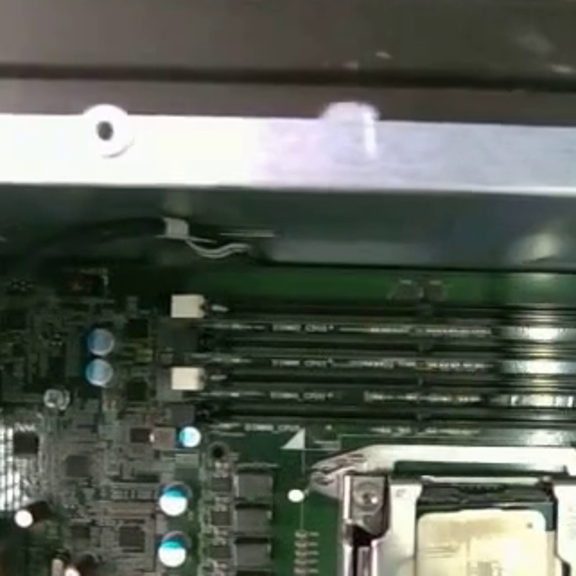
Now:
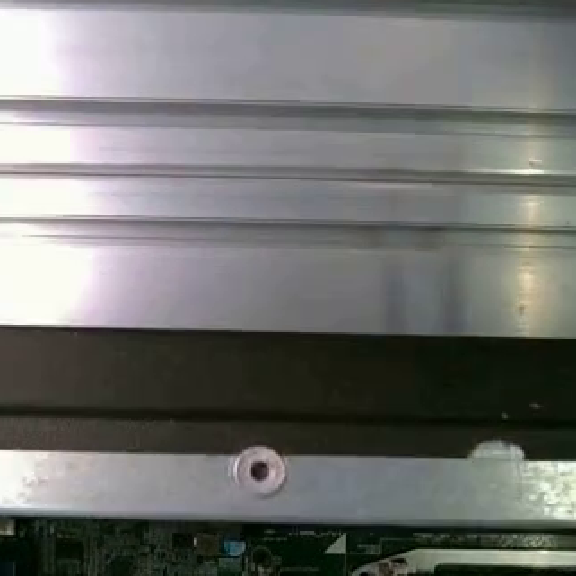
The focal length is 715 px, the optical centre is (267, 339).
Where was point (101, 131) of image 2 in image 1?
hidden
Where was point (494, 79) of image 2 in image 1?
out of view
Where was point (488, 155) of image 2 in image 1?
hidden
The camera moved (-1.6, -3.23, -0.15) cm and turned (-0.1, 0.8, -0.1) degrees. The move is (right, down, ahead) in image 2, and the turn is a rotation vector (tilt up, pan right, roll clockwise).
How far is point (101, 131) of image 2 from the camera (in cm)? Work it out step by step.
In image 1: hidden, so can't triangulate
Estimated depth ≈ 24.1 cm
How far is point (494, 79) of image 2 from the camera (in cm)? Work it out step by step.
In image 1: out of view, so can't triangulate
Estimated depth ≈ 24.3 cm
